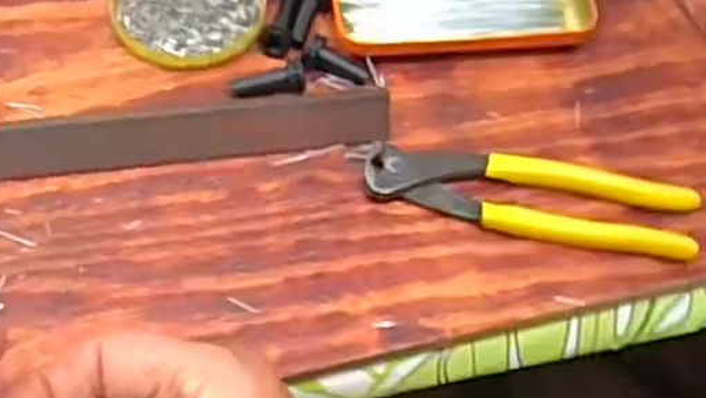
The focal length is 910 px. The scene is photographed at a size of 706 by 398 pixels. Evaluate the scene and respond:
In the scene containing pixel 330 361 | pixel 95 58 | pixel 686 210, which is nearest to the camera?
pixel 330 361

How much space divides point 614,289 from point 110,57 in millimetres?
294

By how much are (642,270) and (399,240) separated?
0.121 m

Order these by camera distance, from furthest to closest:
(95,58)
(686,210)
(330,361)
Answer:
(95,58) > (686,210) > (330,361)

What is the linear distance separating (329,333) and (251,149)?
0.350 ft

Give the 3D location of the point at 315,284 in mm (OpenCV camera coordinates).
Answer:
(-18, 41, 431)

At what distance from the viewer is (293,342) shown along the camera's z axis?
41.5 centimetres

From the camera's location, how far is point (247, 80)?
1.577 ft

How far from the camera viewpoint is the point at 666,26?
53.2cm

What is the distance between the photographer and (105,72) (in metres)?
0.494

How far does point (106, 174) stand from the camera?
45.5cm

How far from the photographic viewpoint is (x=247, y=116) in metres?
0.467

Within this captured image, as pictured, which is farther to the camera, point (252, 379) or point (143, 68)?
point (143, 68)

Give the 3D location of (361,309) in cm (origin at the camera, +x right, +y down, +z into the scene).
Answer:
(0.4, 5.2, 42.6)

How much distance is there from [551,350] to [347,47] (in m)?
0.193

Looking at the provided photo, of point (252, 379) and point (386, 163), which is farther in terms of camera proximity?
point (386, 163)

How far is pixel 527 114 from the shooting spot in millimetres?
489

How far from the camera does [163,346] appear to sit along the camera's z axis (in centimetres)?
26.8

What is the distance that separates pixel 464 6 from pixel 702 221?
179 mm

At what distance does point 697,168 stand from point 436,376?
178mm

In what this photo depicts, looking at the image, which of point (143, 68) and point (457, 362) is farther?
point (143, 68)

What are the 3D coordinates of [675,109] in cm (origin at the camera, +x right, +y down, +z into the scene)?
(17.8, -4.9, 49.9)

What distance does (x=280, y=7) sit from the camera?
507mm
